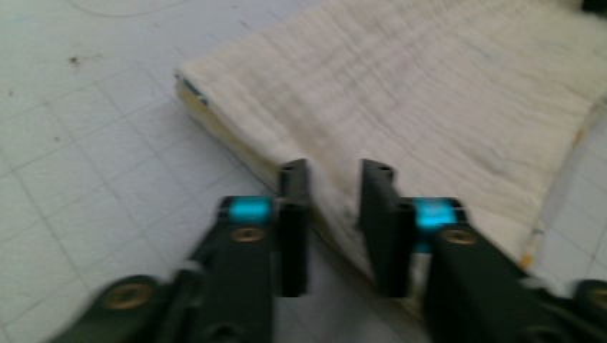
Would you say the point at column 358, row 227 is behind the point at column 394, row 69, depth-wise, from the camera's view? no
How far off is the cloth seen at column 430, row 92 from whoever took this picture? I need it in inches. A rough figure will do. I'd estimate 6 in.
Which one is deeper in the image, the point at column 262, row 36 or the point at column 559, row 45? The point at column 559, row 45 is more distant.
The point at column 258, row 116 is how far from the camera? I need it in inches. A rough figure will do. 4 in or so.
